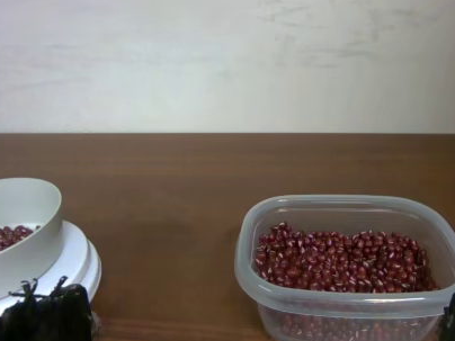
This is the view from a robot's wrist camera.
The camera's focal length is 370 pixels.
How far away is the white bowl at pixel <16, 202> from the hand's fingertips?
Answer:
12.9 inches
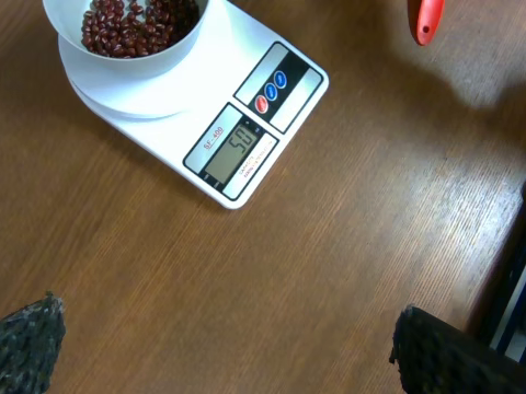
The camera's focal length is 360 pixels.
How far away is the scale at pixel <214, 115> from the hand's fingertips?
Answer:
9.1 inches
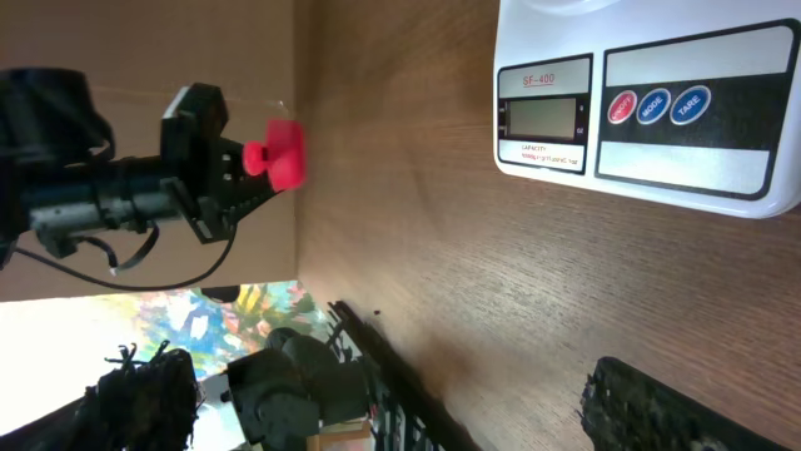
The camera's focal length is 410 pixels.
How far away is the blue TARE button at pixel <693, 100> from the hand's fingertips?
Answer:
5.8 inches
